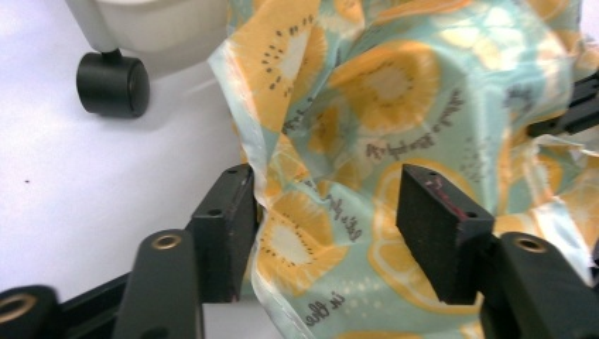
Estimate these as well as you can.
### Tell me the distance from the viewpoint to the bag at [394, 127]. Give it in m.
0.143 meters

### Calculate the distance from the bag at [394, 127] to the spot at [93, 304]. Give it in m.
0.127 meters

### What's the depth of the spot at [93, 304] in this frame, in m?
0.061 meters

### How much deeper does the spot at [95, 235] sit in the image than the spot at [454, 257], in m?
0.092 meters

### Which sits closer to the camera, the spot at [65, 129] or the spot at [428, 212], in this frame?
the spot at [428, 212]

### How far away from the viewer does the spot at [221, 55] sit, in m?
0.091 meters

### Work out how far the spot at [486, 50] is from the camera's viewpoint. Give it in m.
0.132 meters

